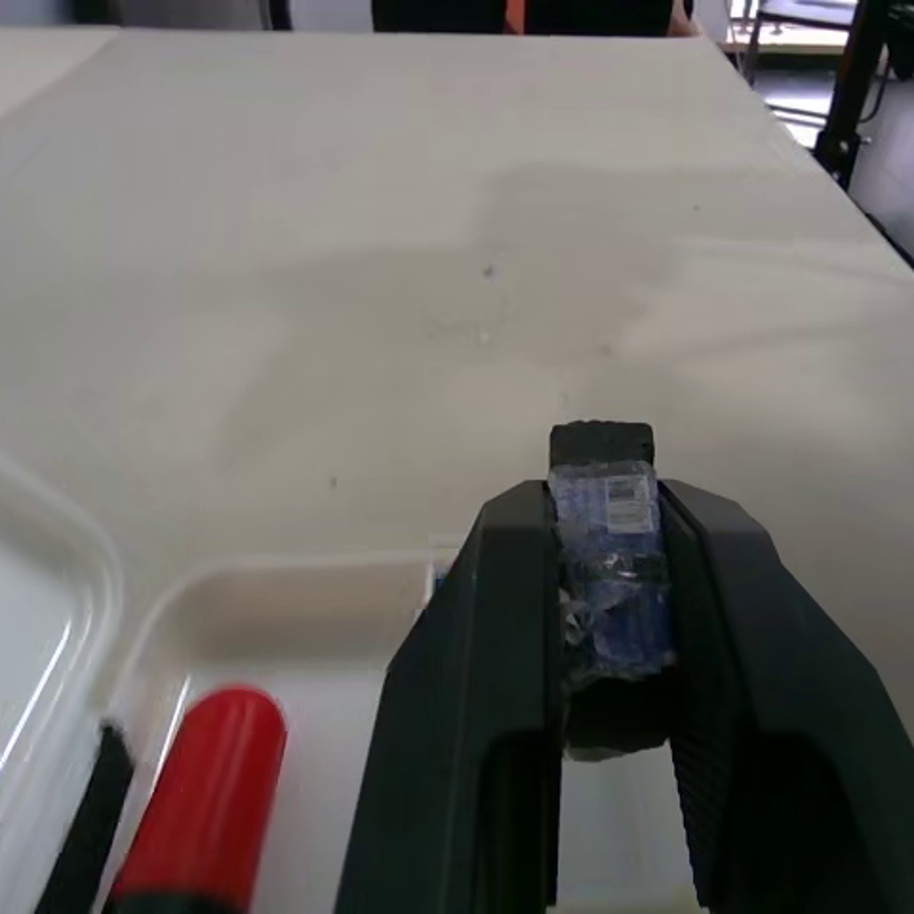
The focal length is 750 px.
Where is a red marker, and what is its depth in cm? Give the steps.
Location: (197, 848)
Edges: (155, 791), (264, 836)
Apparent span = √((264 − 155)² + (836 − 791)²) = 118 px
Real span ≈ 1.8 cm
Depth = focal length × real span / apparent span = 750 × 1.8 / 118 = 11.4 cm
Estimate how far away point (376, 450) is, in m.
0.20
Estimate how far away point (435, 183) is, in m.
0.34
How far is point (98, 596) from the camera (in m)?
0.15
